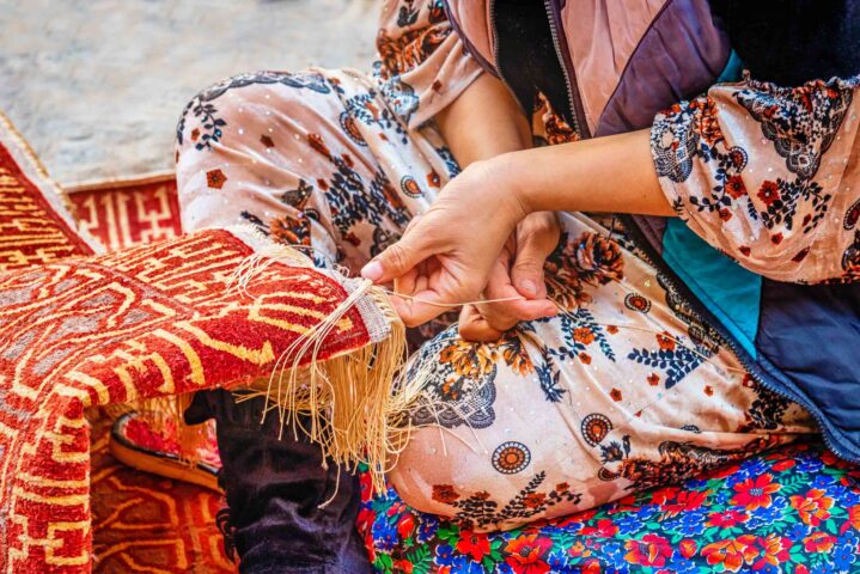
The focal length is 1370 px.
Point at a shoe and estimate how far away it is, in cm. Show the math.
Pixel: (164, 449)
Endpoints: (111, 428), (219, 470)
Size in pixels = √((219 - 111)² + (470 - 428)²) = 116 px
Real size ≈ 13.0 cm
Distance = focal length · real size / size in pixels = 1370 · 13.0 / 116 = 153.5 cm
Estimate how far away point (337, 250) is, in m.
1.47
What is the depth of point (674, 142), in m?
1.22
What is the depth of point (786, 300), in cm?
127.2
